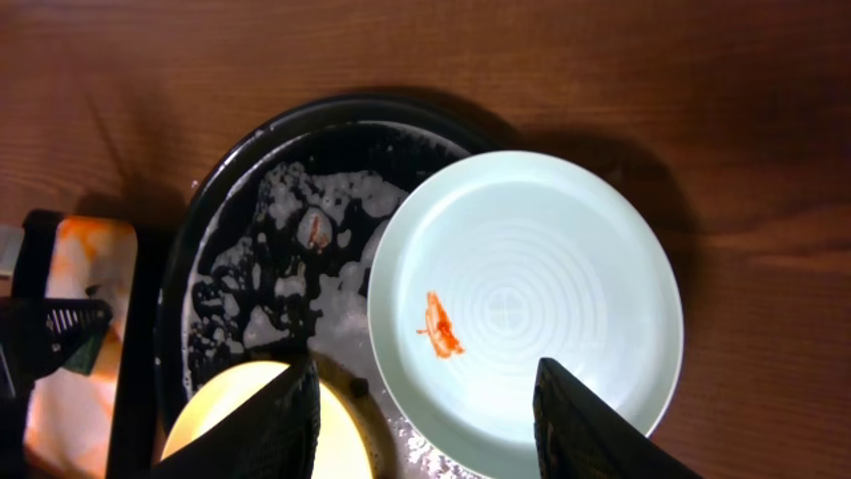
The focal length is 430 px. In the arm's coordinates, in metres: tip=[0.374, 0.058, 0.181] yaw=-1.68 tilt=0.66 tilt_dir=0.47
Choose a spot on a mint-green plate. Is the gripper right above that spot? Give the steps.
Mint-green plate: pixel (532, 306)
Where the gripper would land: (538, 327)
Offset right in the image ≈ -0.003 m
Offset up in the image ≈ 0.012 m
Image right, in the arm's axes = (cos(yaw), sin(yaw)) = (cos(-1.68), sin(-1.68)) = (-0.109, -0.994)
Image up, in the arm's axes = (-sin(yaw), cos(yaw)) = (0.994, -0.109)
Move = offset right × image right + offset up × image up = -0.003 × (-0.109, -0.994) + 0.012 × (0.994, -0.109) = (0.012, 0.002) m
Target = tip + move = (0.374, 0.058) + (0.012, 0.002) = (0.386, 0.060) m
Length of the move = √(0.012² + 0.002²) = 0.012 m
Lined up (within 0.02 m)? 0.012 < 0.02, so yes
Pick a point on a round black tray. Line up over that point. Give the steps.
Round black tray: pixel (188, 268)
Where the gripper would land: (538, 327)
Offset right in the image ≈ -0.305 m
Offset up in the image ≈ 0.037 m
Image right, in the arm's axes = (cos(yaw), sin(yaw)) = (cos(-1.68), sin(-1.68)) = (-0.109, -0.994)
Image up, in the arm's axes = (-sin(yaw), cos(yaw)) = (0.994, -0.109)
Move = offset right × image right + offset up × image up = -0.305 × (-0.109, -0.994) + 0.037 × (0.994, -0.109) = (0.070, 0.299) m
Target = tip + move = (0.374, 0.058) + (0.070, 0.299) = (0.444, 0.357) m
Length of the move = √(0.070² + 0.299²) = 0.307 m
Lined up to begin with (within 0.02 m)? 0.307 ≥ 0.02, so no
